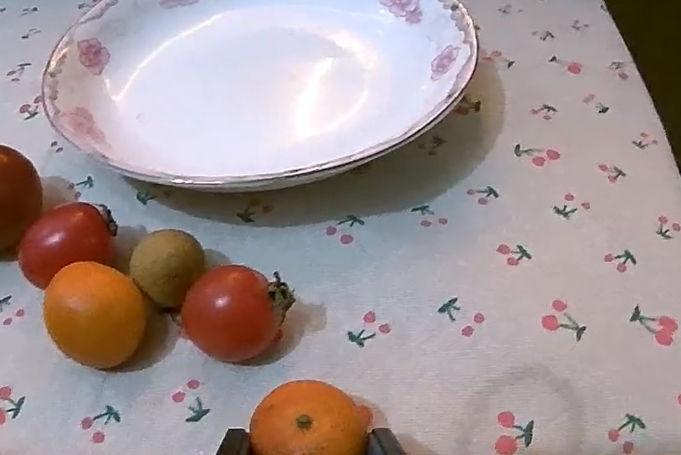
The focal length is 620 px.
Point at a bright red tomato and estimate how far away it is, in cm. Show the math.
Position in the image: (232, 312)
Opposite edges: (211, 356), (254, 269)
Span in the image = sqrt((254 - 211)^2 + (356 - 269)^2) = 97 px
Real span: about 2.8 cm
Depth = focal length * real span / span in the image = 620 * 2.8 / 97 = 17.9 cm
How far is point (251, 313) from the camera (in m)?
0.175
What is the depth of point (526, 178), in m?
0.229
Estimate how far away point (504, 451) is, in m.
0.166
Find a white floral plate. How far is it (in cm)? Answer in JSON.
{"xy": [250, 66], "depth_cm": 26.9}
